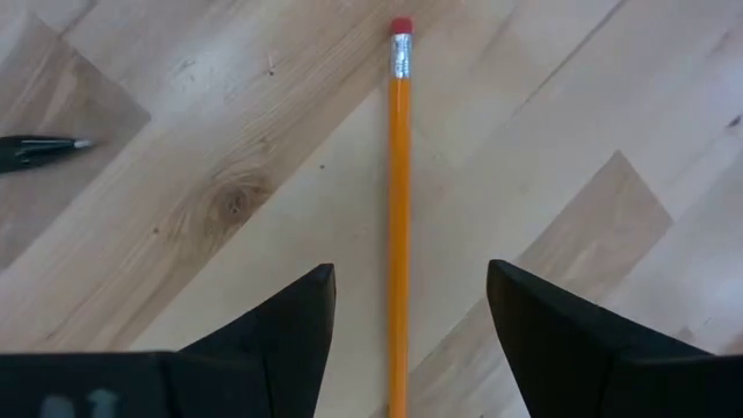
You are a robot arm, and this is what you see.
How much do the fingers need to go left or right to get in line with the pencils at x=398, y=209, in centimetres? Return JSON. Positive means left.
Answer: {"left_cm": 0.2}
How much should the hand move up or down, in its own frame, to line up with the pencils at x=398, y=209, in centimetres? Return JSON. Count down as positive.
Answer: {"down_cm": -1.0}
